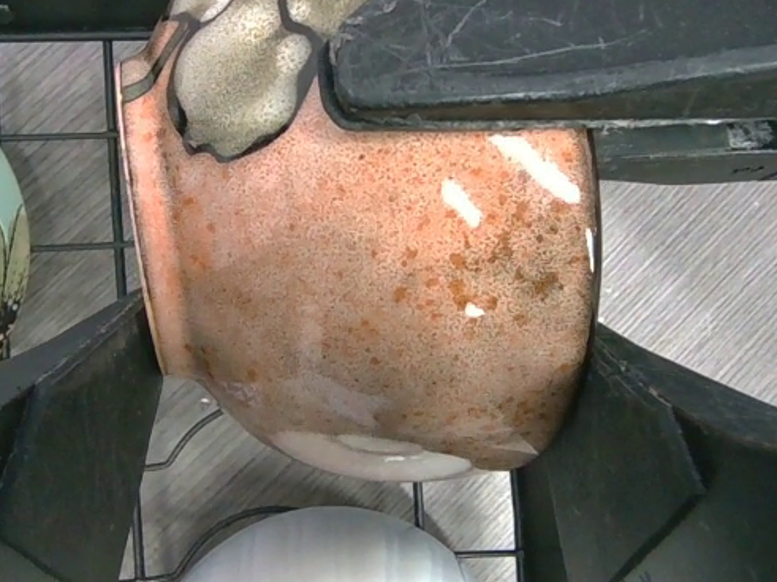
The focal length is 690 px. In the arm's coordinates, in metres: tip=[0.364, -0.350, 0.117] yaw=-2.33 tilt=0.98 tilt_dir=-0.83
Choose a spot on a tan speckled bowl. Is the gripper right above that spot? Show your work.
Tan speckled bowl: at (372, 260)
Going straight down, the gripper lands at: (341, 305)
Gap right in the picture ≈ 0.000 m
Gap up in the picture ≈ 0.007 m
Picture right, in the arm's axes = (cos(yaw), sin(yaw)) = (cos(-2.33), sin(-2.33)) = (-0.688, -0.725)
Picture up, in the arm's axes = (-sin(yaw), cos(yaw)) = (0.725, -0.688)
Move = gap right * picture right + gap up * picture up = 0.000 * (-0.688, -0.725) + 0.007 * (0.725, -0.688) = (0.005, -0.005) m
New position = tip + move = (0.364, -0.350) + (0.005, -0.005) = (0.369, -0.355) m
Length of the move = sqrt(0.005^2 + (-0.005)^2) = 0.007 m
Lined up (within 0.02 m)? 0.007 < 0.02, so yes
